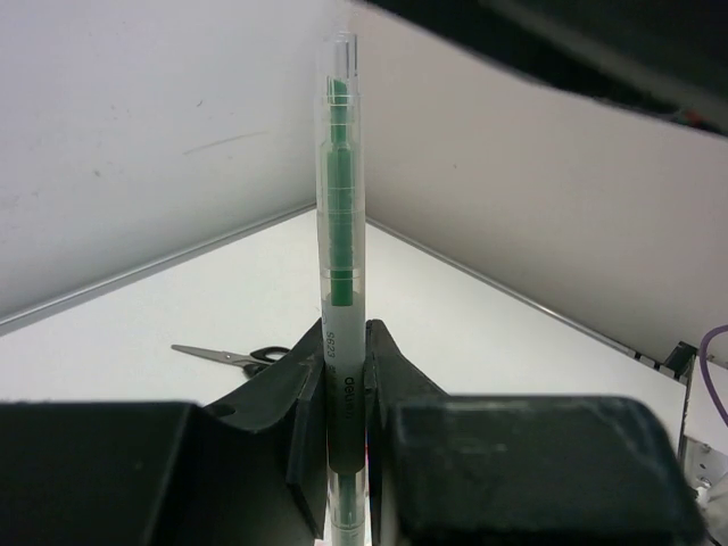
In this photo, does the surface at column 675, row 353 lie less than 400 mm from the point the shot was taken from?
No.
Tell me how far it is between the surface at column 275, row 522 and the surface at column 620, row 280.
Roughly 783 mm.
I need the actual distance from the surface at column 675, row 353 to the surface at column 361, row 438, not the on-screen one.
Roughly 768 mm.
